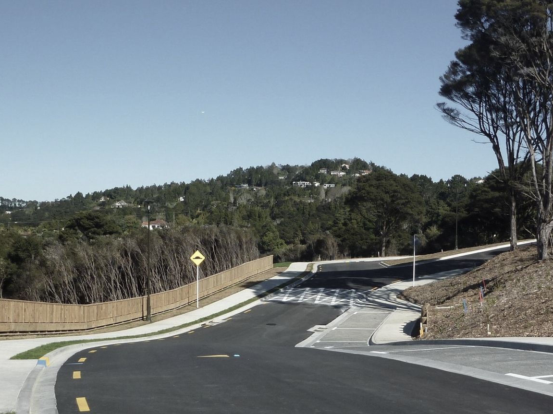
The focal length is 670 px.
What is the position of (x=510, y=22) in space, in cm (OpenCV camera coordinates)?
(1051, -831, 3014)

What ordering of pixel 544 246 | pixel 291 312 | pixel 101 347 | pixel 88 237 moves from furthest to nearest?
pixel 88 237, pixel 291 312, pixel 544 246, pixel 101 347

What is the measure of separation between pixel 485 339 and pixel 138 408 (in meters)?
10.3

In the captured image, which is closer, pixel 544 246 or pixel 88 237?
pixel 544 246

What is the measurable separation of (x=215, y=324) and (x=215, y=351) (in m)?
15.0

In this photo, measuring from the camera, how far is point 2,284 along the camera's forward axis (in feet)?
189

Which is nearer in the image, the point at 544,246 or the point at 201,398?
the point at 201,398

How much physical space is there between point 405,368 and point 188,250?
41.5 meters

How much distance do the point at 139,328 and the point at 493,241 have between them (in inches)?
2326

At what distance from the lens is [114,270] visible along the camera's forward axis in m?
50.3

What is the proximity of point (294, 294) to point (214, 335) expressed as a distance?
15871 mm

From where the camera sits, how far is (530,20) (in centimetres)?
2950

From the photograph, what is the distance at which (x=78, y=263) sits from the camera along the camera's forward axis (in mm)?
52096

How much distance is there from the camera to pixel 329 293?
41621 millimetres

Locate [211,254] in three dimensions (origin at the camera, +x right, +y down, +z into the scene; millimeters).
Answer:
(-5596, 4113, 56978)

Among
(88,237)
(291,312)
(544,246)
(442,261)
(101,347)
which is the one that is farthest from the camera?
(88,237)

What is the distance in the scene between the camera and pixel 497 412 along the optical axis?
7431 millimetres

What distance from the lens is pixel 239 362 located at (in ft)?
42.4

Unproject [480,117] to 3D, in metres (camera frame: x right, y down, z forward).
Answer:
(11.55, -5.05, 37.94)

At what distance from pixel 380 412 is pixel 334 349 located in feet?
39.7

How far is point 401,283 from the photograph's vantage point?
142 feet

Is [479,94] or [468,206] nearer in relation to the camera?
[479,94]

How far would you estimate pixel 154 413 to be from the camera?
24.2ft
